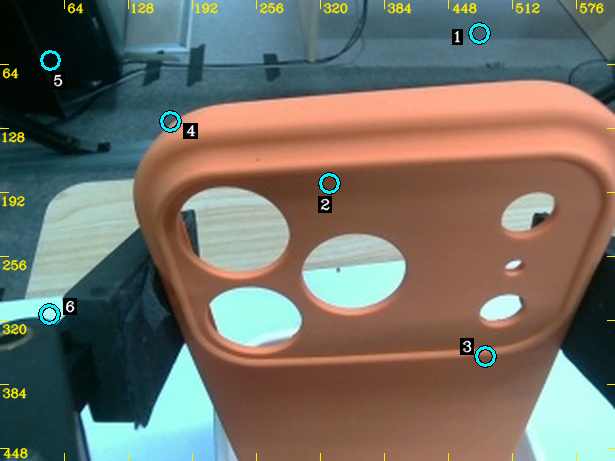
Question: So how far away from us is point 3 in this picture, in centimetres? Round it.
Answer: 8 centimeters

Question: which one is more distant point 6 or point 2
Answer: point 6

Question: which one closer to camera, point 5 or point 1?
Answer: point 5

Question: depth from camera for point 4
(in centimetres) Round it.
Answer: 129 centimeters

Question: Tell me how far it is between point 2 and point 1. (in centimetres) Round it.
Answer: 186 centimeters

